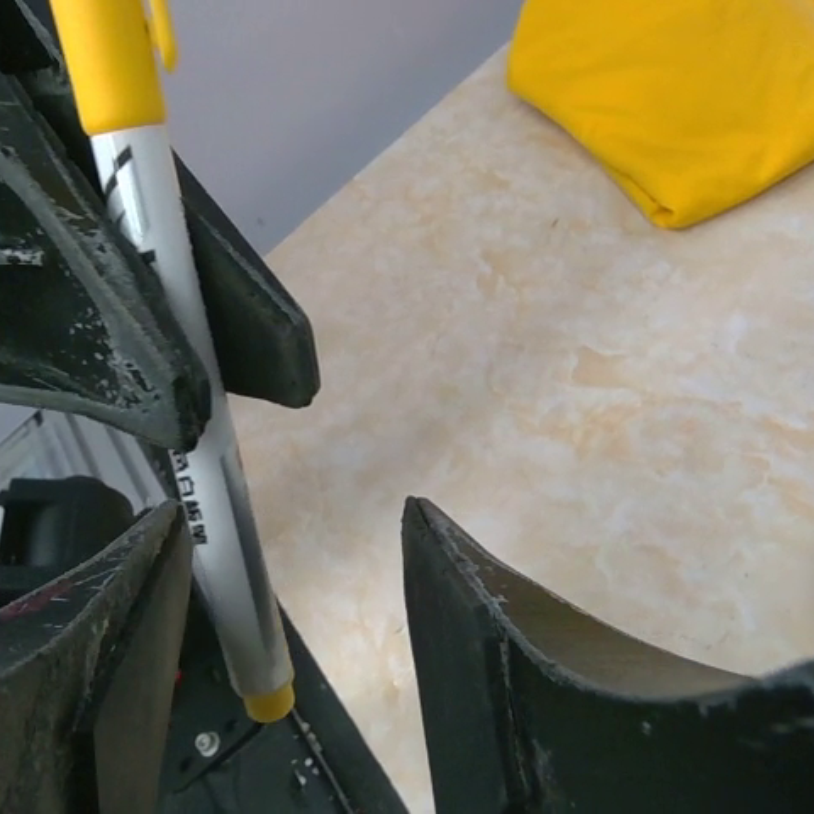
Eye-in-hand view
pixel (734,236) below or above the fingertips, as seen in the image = above
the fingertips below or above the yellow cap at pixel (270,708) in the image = above
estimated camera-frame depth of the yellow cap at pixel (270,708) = 13 cm
